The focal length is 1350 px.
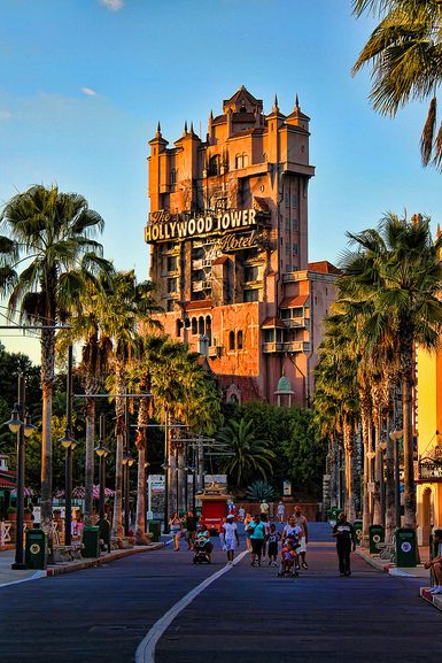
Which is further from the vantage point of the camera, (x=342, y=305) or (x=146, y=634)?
(x=342, y=305)

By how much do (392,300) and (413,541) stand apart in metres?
7.21

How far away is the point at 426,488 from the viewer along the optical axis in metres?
65.6

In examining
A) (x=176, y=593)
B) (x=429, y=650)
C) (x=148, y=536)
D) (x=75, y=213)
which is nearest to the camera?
(x=429, y=650)

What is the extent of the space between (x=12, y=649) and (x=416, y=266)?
89.8 feet

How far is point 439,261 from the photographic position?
4256cm

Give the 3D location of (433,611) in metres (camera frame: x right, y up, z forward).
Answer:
(3.62, -4.78, 23.10)

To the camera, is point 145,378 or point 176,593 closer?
point 176,593

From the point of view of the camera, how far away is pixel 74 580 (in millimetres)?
33431

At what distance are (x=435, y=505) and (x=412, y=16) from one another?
4276 centimetres

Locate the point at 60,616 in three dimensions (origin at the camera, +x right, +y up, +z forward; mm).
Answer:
(-2587, -4582, 21753)

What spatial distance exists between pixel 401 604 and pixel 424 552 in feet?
103

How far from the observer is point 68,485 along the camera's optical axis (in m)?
45.6

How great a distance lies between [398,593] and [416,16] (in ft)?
41.0

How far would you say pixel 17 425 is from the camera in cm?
3724

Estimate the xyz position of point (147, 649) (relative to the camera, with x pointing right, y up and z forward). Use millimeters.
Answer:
(-899, -3889, 16539)

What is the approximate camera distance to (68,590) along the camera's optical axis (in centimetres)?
2929

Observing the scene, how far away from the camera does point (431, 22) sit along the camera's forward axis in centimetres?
2144

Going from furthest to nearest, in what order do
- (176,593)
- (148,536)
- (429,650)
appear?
1. (148,536)
2. (176,593)
3. (429,650)

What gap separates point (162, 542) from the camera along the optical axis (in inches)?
2694

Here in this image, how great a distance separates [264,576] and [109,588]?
7.58 meters

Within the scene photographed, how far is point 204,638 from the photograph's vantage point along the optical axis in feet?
59.3

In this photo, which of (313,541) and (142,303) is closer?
(142,303)
